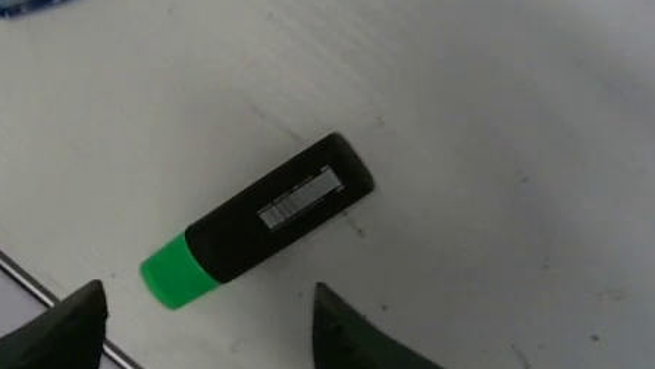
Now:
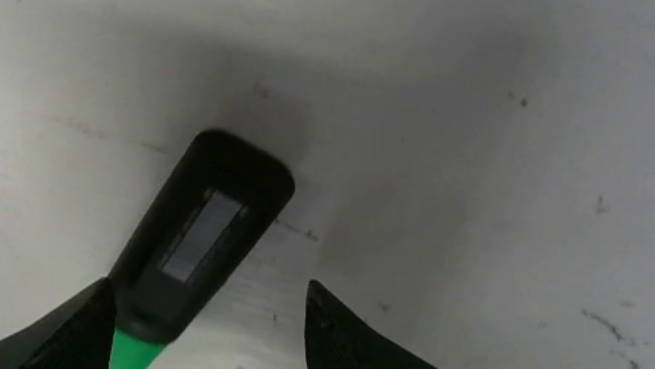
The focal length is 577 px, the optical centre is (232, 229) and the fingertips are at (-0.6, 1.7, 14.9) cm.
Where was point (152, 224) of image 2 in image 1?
[261, 186]
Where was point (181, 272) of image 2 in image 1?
[272, 220]
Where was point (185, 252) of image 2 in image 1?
[284, 206]
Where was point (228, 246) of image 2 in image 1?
[316, 210]
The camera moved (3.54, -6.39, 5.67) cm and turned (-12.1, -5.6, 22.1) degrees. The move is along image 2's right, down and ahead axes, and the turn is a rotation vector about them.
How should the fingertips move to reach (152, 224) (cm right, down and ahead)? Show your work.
Same point in image 1: (261, 186)
Lens distortion: small
Without the rotation = (261, 186) rotated by (12.1, 5.6, -22.1) degrees = (276, 42)
Shift in y = 42 - 224 = -182 px
Pixels from centre = 42 - 229 = -187 px
Depth = (focal length * move down - pixels from centre * move ahead) / shift = (577 * (-6.39) - (-187) * 5.67) / (-182) = (-3687.03 - (-1060.29)) / (-182) = -2626.74 / (-182) = 14.4 cm
Right of the camera = (x - centre x) * depth / focal length = (152 - 232) * 14.4 / 577 = -2.0 cm
Down from the camera = (y - centre y) * depth / focal length = (224 - 229) * 14.4 / 577 = -0.1 cm
Offset = (right, down, depth) - fingertips = (-2.0, -0.1, 14.4) - (-0.6, 1.7, 14.9) = (-1.4, -1.8, -0.5) cm
If I closed now, would that point be between the fingertips? maybe
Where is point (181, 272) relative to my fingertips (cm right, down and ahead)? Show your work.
Same point in image 1: (272, 220)
Lens distortion: small
Without the rotation = (272, 220) rotated by (12.1, 5.6, -22.1) degrees = (299, 72)
Shift in y = 72 - 272 = -200 px
Pixels from centre = 72 - 229 = -157 px
Depth = (focal length * move down - pixels from centre * move ahead) / shift = (577 * (-6.39) - (-157) * 5.67) / (-200) = (-3687.03 - (-890.19)) / (-200) = -2796.84 / (-200) = 14.0 cm
Right of the camera = (x - centre x) * depth / focal length = (181 - 232) * 14.0 / 577 = -1.2 cm
Down from the camera = (y - centre y) * depth / focal length = (272 - 229) * 14.0 / 577 = 1.0 cm
Offset = (right, down, depth) - fingertips = (-1.2, 1.0, 14.0) - (-0.6, 1.7, 14.9) = (-0.6, -0.7, -0.9) cm
If I closed now, would that point be between the fingertips? maybe
